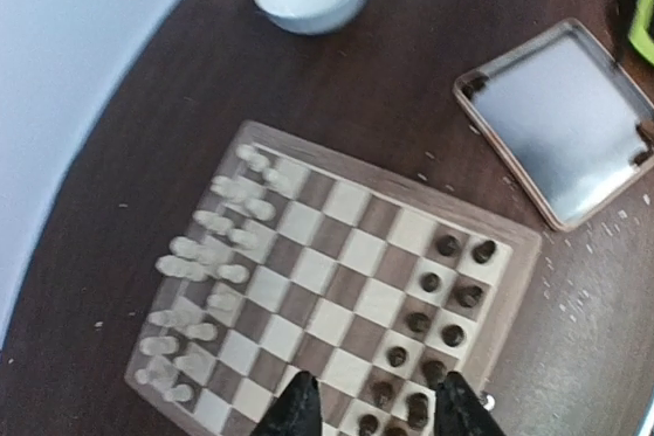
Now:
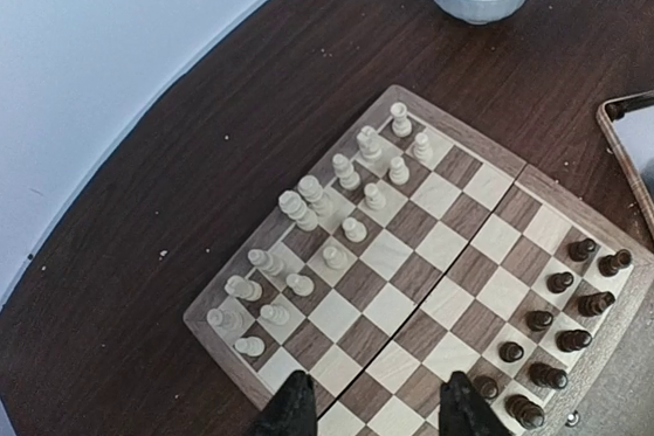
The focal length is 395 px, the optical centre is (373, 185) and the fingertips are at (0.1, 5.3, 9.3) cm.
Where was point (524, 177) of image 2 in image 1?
[381, 184]
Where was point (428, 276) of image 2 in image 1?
[307, 301]
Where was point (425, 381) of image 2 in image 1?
[328, 396]
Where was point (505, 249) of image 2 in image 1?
[373, 260]
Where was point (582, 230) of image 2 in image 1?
[447, 224]
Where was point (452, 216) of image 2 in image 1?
[318, 240]
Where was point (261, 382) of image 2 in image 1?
[199, 422]
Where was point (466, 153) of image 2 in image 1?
[321, 175]
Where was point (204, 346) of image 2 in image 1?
[148, 401]
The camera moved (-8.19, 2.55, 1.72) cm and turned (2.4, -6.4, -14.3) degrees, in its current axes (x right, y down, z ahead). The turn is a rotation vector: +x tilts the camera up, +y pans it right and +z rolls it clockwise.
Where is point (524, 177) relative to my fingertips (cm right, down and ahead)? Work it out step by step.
Same point in image 1: (381, 184)
Lens distortion: too large to triangulate
Estimated depth ≈ 30.3 cm
Right of the camera ≈ 12.2 cm
Down from the camera ≈ -0.7 cm
Offset = (right, down, depth) − fingertips = (12.2, -0.7, 30.3) − (0.1, 5.3, 9.3) = (12.1, -6.0, 21.0) cm
Between the fingers? no
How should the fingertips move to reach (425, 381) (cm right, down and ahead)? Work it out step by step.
Same point in image 1: (328, 396)
Lens distortion: too large to triangulate
Estimated depth ≈ 25.5 cm
Right of the camera ≈ 3.7 cm
Down from the camera ≈ 13.9 cm
Offset = (right, down, depth) − fingertips = (3.7, 13.9, 25.5) − (0.1, 5.3, 9.3) = (3.6, 8.6, 16.2) cm
Between the fingers? no
